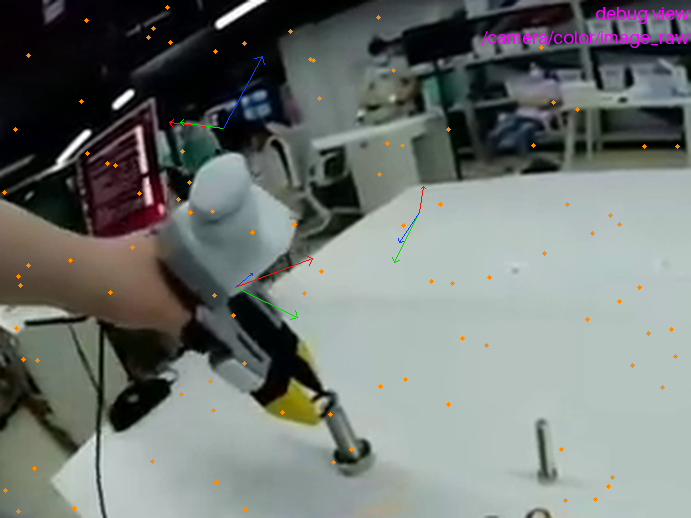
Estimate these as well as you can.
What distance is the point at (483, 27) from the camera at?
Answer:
5.39 m
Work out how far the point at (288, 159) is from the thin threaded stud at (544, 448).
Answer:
2.61 m
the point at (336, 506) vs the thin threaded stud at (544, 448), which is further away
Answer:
The point at (336, 506)
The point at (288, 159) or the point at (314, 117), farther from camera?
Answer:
The point at (314, 117)
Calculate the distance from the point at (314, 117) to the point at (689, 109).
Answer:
5.42 m
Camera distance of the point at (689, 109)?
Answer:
2.22 m
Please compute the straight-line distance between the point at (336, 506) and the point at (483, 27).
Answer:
6.26 m
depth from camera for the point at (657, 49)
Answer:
4.10 m
